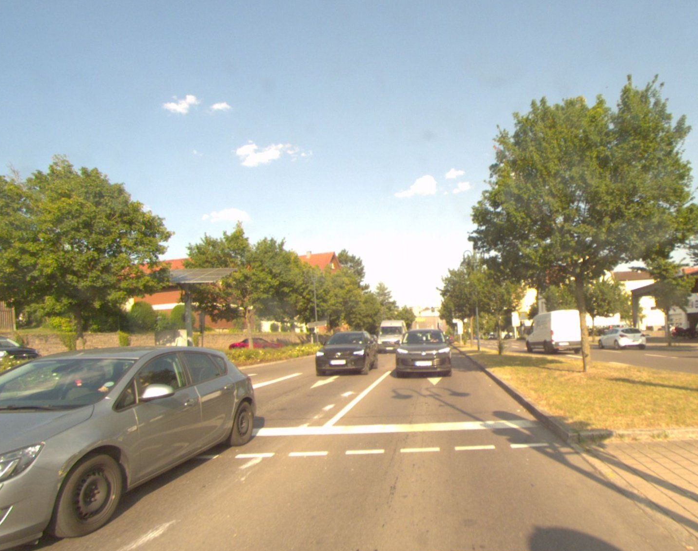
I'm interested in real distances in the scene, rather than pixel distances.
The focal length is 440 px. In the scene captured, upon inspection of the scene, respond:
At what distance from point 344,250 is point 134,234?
61545 mm

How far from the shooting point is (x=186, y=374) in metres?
5.69

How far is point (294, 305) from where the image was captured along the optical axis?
3791cm

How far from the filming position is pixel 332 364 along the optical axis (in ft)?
51.3

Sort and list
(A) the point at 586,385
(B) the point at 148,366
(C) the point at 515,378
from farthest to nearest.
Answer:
(C) the point at 515,378
(A) the point at 586,385
(B) the point at 148,366

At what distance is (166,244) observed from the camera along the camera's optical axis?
2029cm

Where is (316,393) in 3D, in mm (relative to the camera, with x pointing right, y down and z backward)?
(-792, 3266, -12269)

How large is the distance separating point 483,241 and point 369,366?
662cm

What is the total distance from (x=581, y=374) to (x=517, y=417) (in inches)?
234

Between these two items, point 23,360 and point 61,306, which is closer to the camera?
point 61,306

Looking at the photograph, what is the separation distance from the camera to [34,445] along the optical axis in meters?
3.79

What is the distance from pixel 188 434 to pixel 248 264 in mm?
23125

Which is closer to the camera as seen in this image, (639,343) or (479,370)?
(479,370)

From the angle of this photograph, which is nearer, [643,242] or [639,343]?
[643,242]

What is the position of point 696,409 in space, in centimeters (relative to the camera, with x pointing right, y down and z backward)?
(596, 226, -637)

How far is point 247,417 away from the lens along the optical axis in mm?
6578

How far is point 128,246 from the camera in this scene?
18599 mm

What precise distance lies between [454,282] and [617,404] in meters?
26.7

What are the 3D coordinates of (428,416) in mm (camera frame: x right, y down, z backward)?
(1546, 2686, -8088)

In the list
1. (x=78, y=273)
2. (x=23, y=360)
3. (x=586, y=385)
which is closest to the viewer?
(x=586, y=385)

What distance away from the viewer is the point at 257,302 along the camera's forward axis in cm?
3126

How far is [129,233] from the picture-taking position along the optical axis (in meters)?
19.3

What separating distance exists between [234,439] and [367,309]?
50.8 metres
